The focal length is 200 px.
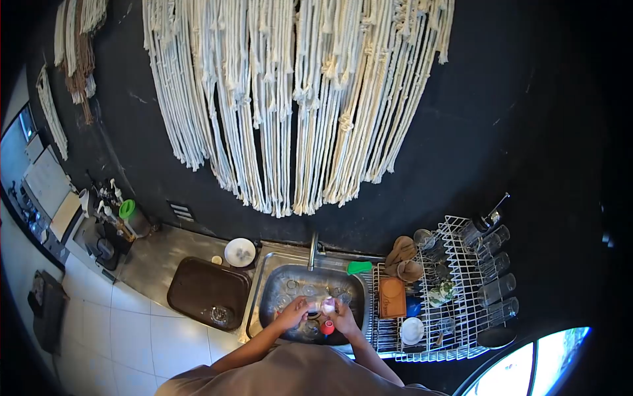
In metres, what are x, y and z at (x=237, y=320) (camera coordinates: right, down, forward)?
(-0.293, 0.536, 0.704)

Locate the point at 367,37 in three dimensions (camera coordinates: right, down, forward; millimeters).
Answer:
(105, -267, 256)

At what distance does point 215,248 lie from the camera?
0.919 meters

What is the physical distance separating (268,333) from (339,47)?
2.193ft

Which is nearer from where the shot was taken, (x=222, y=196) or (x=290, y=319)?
(x=290, y=319)

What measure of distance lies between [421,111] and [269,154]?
392mm

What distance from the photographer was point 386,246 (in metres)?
0.818

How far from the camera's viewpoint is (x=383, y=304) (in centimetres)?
74.5

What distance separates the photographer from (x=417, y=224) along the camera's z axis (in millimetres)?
656

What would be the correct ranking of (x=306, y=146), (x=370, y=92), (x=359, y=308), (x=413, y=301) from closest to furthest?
(x=370, y=92) < (x=306, y=146) < (x=413, y=301) < (x=359, y=308)

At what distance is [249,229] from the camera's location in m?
0.885

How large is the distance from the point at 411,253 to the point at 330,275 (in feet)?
1.416

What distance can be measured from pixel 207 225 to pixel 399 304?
3.131 feet

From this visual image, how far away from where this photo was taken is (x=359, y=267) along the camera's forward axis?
0.880 metres

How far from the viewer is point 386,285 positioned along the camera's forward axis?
0.788 metres

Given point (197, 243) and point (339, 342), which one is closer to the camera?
point (339, 342)

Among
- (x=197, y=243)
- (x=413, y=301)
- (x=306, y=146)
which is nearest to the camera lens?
(x=306, y=146)

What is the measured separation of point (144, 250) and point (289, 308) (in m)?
0.947

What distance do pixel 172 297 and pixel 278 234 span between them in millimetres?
590

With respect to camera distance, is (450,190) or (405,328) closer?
(450,190)

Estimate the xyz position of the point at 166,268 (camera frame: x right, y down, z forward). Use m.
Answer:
(-0.733, 0.387, 0.820)

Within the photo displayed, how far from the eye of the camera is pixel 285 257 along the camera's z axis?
0.903 metres

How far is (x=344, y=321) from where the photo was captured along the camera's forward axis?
0.493 m
